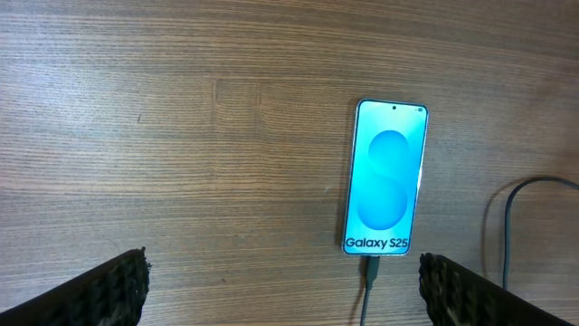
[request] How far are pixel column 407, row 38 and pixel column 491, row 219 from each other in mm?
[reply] 211 millimetres
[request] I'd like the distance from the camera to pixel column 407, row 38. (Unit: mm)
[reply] 268 millimetres
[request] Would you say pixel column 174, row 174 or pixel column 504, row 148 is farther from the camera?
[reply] pixel column 504, row 148
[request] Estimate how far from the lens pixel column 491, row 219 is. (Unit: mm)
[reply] 312 millimetres
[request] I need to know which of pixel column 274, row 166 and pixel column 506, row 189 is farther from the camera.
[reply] pixel column 506, row 189
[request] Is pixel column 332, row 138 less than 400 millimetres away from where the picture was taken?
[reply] yes
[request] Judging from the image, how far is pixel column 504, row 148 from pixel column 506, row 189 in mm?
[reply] 44 millimetres
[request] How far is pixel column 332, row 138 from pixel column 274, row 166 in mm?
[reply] 58 millimetres
